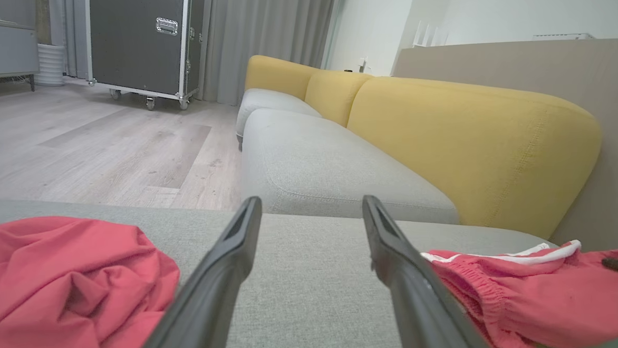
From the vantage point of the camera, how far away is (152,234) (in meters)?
0.274

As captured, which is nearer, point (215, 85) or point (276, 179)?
point (276, 179)

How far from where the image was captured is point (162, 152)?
4.655 ft

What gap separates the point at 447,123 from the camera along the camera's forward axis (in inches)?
33.76

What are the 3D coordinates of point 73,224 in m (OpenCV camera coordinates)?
(-0.187, 0.040, 0.198)

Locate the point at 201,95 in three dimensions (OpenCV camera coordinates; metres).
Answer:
(-1.324, -0.964, 3.192)

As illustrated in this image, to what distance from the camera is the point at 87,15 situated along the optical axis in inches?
72.49

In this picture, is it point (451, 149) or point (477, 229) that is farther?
point (451, 149)

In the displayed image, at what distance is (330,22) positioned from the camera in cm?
326.3

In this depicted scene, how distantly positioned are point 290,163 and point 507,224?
609mm

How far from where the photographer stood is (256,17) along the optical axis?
3.049 meters

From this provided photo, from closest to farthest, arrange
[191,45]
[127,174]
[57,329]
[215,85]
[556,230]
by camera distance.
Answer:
[57,329], [556,230], [127,174], [191,45], [215,85]

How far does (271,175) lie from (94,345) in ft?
1.671

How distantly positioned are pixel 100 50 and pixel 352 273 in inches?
101.20

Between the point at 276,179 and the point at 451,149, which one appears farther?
the point at 451,149

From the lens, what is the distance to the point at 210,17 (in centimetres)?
294.0

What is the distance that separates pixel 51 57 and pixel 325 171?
2888 millimetres

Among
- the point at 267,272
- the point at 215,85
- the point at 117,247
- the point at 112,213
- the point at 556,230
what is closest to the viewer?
the point at 117,247

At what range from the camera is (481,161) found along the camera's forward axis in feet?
2.349

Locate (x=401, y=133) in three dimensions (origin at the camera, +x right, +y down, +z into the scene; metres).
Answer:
(0.386, -0.170, 1.087)

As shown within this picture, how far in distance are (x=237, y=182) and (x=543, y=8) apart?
5.354 feet

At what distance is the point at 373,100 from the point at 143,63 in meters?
1.861

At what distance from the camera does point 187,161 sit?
1385 mm
